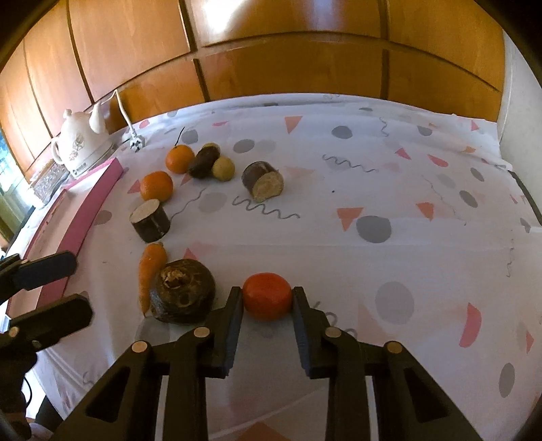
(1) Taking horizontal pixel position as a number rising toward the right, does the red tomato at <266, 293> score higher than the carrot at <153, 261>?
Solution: Yes
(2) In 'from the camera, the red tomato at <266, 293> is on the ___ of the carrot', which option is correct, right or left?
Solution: Right
